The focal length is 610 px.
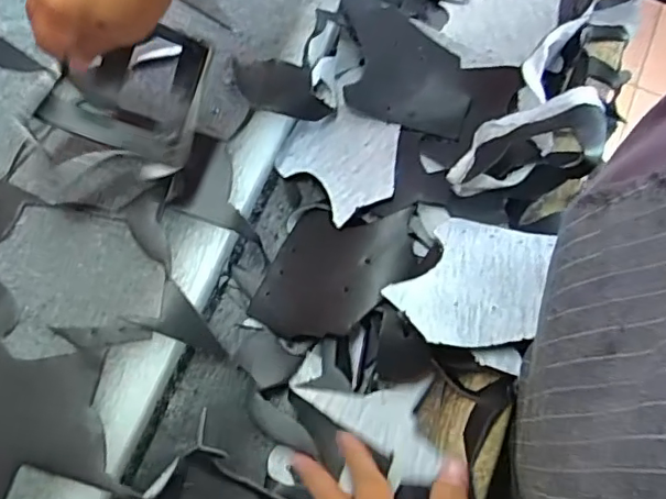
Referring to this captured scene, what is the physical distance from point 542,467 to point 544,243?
0.608 ft

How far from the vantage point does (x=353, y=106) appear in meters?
0.513

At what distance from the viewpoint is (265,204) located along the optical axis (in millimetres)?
506

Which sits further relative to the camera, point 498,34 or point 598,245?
point 498,34

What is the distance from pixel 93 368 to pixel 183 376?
6.7cm

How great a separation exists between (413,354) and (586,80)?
258mm

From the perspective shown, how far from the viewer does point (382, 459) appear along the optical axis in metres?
0.416

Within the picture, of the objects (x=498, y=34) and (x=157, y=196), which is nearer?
(x=157, y=196)

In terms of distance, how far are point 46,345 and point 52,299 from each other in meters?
0.034

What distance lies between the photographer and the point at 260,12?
1.683 feet

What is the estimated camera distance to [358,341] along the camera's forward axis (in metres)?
0.451

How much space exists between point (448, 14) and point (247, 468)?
41.8 centimetres

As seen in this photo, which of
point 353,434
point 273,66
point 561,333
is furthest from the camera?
point 273,66

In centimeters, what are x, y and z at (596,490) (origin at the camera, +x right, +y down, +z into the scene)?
(10.3, 9.5, 24.4)

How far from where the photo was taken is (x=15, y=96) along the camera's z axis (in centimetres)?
47.7

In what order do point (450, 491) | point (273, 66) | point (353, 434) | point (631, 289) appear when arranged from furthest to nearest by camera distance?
point (273, 66) → point (353, 434) → point (450, 491) → point (631, 289)

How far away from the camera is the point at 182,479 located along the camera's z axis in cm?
44.0

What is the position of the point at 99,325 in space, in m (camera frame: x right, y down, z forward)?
(-0.167, 0.055, 0.433)

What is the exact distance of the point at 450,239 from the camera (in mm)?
443

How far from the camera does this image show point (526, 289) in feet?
1.352

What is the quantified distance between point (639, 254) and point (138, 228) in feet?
1.109

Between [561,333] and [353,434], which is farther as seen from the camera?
[353,434]

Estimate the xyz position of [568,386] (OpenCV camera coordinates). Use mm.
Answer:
(105, 61, 279)
